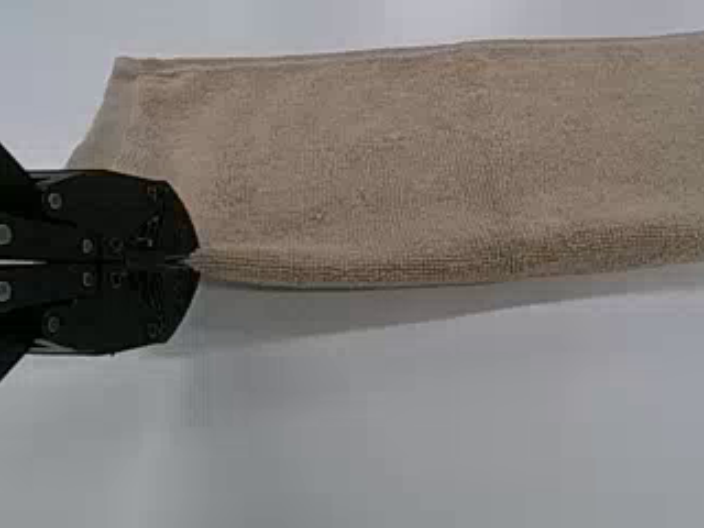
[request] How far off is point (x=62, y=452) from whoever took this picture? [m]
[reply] around 0.215 m
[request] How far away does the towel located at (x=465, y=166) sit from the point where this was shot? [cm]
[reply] around 26.7 cm
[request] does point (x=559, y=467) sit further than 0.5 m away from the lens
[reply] no
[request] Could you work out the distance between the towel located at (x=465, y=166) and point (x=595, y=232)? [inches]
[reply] around 3.0 in
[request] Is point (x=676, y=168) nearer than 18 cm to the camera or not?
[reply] no
